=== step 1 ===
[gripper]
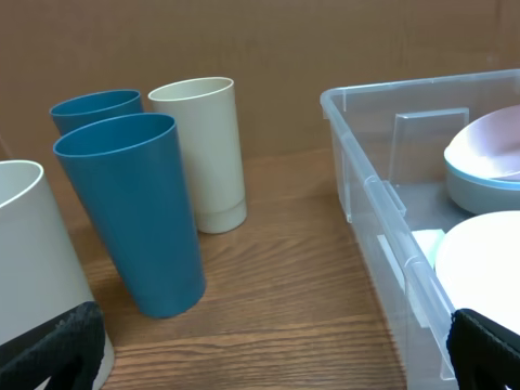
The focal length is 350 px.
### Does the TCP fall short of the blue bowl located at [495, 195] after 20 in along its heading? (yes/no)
No.

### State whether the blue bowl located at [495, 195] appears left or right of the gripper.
Right.

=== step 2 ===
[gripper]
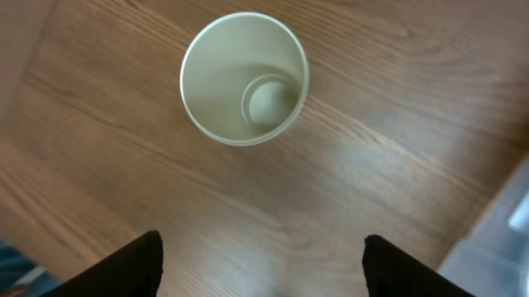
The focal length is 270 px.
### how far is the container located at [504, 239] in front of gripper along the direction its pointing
Around 6.1 in.

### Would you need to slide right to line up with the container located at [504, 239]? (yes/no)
Yes.

